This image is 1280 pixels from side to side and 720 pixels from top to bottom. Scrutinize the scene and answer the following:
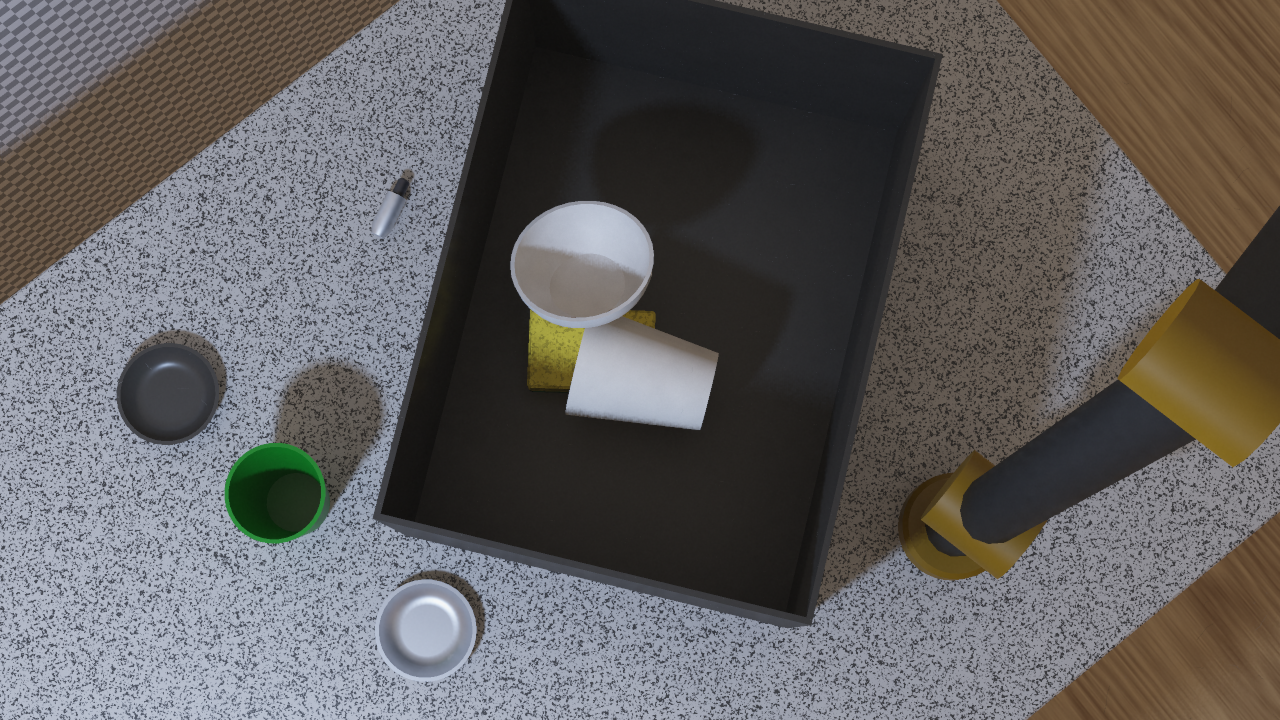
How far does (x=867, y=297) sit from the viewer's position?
63.25 inches

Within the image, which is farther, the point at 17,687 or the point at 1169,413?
the point at 17,687

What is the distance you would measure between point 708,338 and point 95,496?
486mm

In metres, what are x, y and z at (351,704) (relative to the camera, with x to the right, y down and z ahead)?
(-0.218, 0.261, 1.665)

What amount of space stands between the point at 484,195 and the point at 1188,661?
1302 millimetres

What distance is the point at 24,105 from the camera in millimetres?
2021

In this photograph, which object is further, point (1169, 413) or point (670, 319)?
point (670, 319)

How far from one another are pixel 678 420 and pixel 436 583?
0.746 ft

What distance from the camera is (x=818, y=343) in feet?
5.58

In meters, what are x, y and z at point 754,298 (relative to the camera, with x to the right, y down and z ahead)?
(0.089, -0.048, 1.704)

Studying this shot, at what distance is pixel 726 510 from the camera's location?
1.68 m

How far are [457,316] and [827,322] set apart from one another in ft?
0.95

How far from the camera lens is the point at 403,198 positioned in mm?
1703

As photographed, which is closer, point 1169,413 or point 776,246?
point 1169,413

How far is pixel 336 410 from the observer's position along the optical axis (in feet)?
5.56

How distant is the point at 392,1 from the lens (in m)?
2.48

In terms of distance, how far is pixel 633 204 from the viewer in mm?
1713
